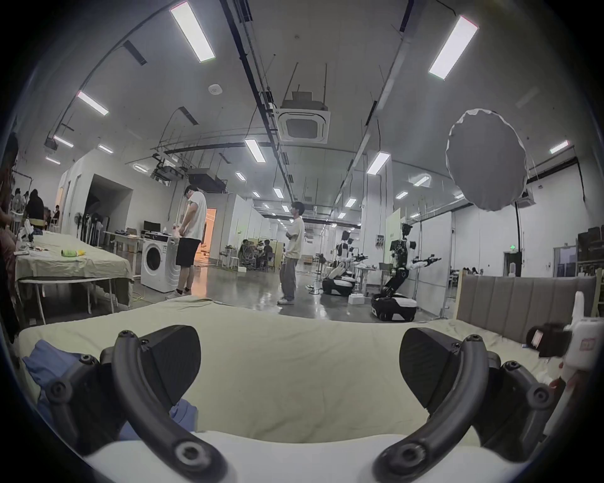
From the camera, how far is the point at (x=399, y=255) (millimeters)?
2547 millimeters.
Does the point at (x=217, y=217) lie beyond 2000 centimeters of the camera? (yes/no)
No.
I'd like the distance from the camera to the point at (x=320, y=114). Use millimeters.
2656 millimeters.
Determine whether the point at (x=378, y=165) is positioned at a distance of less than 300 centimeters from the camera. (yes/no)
No.
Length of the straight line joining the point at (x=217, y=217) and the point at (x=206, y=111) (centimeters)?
437.4 centimeters.
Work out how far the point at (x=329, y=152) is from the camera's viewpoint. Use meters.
6.724 meters.
